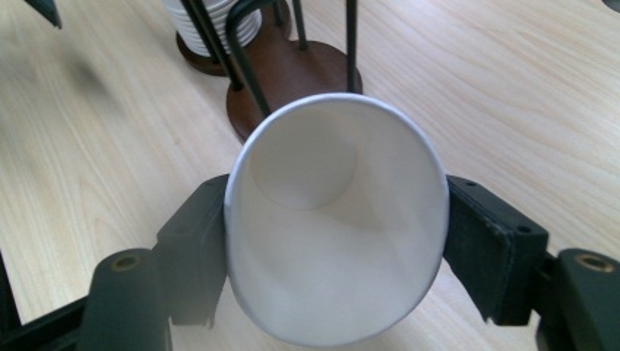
Can you see the paper cup? Yes or no?
yes
